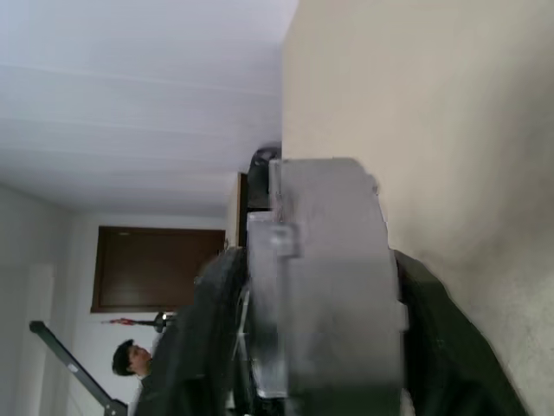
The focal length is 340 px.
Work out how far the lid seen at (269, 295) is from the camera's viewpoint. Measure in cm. approx. 7.5 centimetres
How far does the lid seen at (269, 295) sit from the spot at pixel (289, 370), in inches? approx. 0.6 inches
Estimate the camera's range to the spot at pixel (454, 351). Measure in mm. approx. 62 millimetres
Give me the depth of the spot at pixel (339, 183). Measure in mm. approx. 84 millimetres
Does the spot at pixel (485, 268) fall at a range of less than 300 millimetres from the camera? yes
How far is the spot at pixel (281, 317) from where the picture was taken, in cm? approx. 7.2 centimetres
